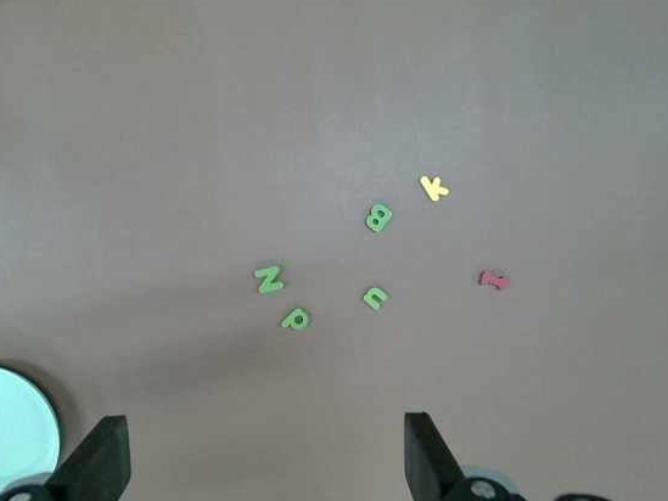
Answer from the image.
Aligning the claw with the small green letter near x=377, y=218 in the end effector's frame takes 11.3 centimeters right and 5.2 centimeters up.
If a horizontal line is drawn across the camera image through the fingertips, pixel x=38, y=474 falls below it.
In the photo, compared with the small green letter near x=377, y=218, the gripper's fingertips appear lower.
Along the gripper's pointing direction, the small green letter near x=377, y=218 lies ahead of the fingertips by 42.4 centimeters.
